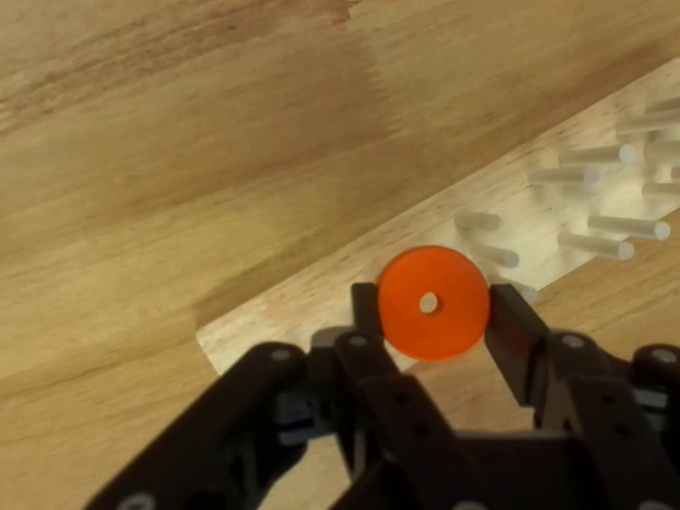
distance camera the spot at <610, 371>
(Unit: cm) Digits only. 12
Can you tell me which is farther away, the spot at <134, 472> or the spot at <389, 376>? spot at <389, 376>
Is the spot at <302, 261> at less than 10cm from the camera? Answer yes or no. no
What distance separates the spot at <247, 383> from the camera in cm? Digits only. 11
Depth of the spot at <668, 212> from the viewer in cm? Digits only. 21
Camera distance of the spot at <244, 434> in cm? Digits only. 9
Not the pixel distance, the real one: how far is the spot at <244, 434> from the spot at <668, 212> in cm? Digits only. 20
